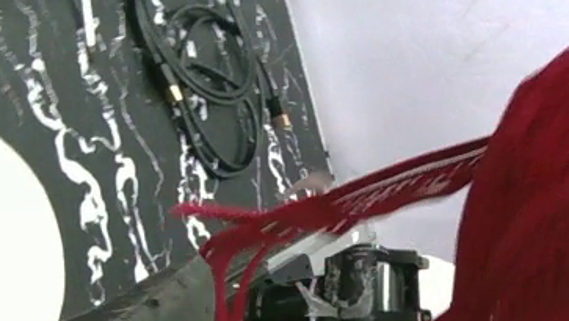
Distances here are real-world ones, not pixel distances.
**Question:** Length of the straight line joining the spot at (275, 281) and the spot at (328, 169)? Tell me briefly.
**Answer:** Estimated: 22.6 cm.

**Question:** Please compute the straight-line distance between the spot at (88, 115) and the spot at (392, 115). Tell me briefly.
**Answer:** It comes to 41.9 cm.

**Question:** Depth reading at the spot at (392, 115)? Tell me briefly.
**Answer:** I'd estimate 81.1 cm.

**Question:** Length of the straight line joining the spot at (207, 124) and the spot at (138, 55)? Tell me briefly.
**Answer:** Somewhere around 8.8 cm.

**Question:** Can you see whether the spot at (88, 115) or the spot at (328, 169) is farther from the camera? Tell me briefly.
**Answer:** the spot at (328, 169)

